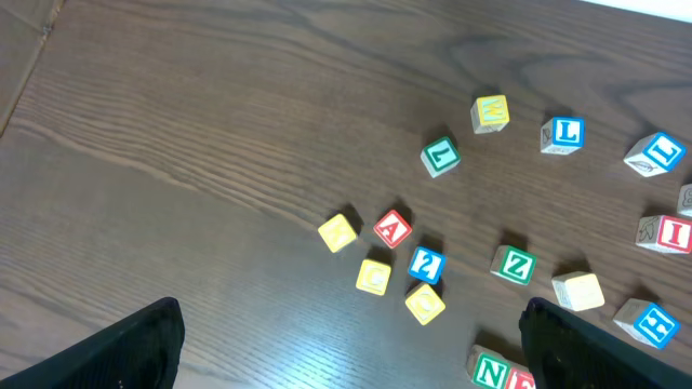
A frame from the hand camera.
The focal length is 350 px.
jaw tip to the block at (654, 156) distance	39.8 cm.
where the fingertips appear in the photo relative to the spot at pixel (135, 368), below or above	Above.
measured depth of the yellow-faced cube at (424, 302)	34.7 cm.
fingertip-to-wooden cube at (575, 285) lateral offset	Right 21.8 cm.
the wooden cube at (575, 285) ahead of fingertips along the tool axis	19.2 cm.
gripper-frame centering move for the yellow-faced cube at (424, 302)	Right 7.5 cm / down 17.5 cm.
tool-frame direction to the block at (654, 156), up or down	Down.
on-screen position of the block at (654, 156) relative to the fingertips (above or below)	Above.
